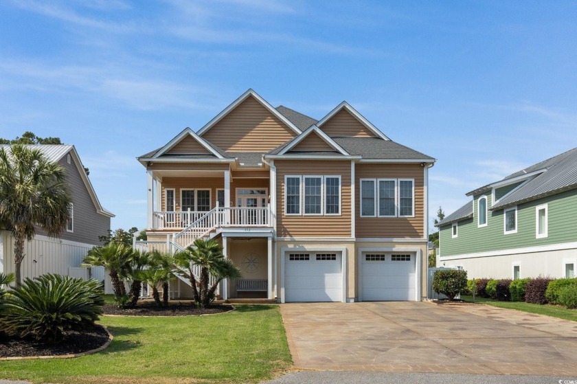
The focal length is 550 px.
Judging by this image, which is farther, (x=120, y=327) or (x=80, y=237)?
(x=80, y=237)

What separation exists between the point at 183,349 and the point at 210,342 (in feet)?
3.23

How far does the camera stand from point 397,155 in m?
23.4

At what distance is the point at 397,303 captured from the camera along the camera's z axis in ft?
72.3

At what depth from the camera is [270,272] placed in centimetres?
2220

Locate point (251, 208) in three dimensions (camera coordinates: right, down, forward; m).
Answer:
(-1.50, 0.67, 22.34)

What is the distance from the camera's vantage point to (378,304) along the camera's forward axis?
21828 mm

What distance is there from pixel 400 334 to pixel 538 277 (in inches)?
550

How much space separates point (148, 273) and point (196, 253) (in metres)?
1.72

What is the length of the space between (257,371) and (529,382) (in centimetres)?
437

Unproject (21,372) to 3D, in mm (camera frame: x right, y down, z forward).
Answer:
(-4329, 2931, 8898)

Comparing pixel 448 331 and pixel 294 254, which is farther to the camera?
pixel 294 254

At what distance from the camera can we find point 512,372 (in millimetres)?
9406

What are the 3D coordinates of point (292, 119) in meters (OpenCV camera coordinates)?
(0.23, -3.72, 28.02)

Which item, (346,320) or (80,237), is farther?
(80,237)

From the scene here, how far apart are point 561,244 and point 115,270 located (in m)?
18.4

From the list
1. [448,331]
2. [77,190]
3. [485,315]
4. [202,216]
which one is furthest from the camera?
[77,190]

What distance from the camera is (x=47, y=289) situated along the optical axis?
448 inches

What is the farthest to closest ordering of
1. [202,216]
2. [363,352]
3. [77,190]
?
[77,190] > [202,216] > [363,352]

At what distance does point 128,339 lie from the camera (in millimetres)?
12227

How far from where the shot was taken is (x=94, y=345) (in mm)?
11023

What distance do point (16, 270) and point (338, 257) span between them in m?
12.1

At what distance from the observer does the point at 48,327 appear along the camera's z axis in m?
10.6
